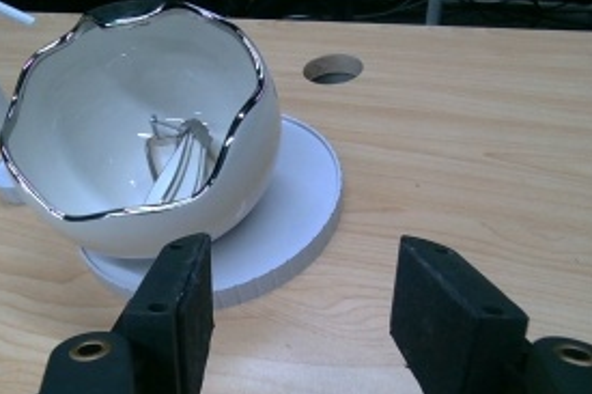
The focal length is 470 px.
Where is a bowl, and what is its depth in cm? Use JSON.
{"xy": [138, 141], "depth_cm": 28.7}
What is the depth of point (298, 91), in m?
0.37
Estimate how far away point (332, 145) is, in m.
0.32
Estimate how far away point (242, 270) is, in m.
0.24
